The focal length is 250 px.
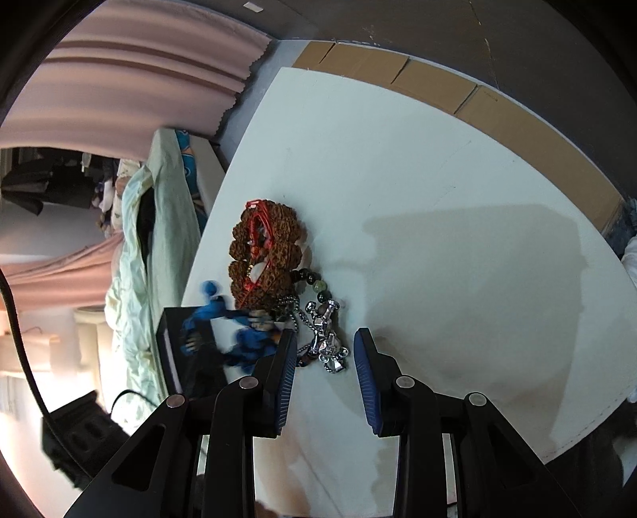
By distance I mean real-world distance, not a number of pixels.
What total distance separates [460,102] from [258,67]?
136.3 cm

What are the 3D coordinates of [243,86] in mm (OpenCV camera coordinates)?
(-475, -1140, 1108)

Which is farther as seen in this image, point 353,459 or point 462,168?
point 353,459

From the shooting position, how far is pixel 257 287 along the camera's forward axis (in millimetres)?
153

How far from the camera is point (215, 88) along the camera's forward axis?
3.405ft

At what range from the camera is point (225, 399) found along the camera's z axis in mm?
68

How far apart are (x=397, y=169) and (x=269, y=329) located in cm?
12.7

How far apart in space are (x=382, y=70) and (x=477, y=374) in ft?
2.825

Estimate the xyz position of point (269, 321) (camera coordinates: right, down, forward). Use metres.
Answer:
(-0.036, 0.032, 0.163)

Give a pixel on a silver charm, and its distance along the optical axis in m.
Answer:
(326, 339), 0.142 m

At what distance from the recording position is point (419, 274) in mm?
109

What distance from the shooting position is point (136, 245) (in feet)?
2.140

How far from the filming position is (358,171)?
132 mm

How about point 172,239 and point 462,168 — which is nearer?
point 462,168

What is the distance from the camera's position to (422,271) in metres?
0.108

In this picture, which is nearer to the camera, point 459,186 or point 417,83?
point 459,186

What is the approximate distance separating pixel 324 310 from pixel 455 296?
7.5cm

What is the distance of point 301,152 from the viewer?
0.546 feet
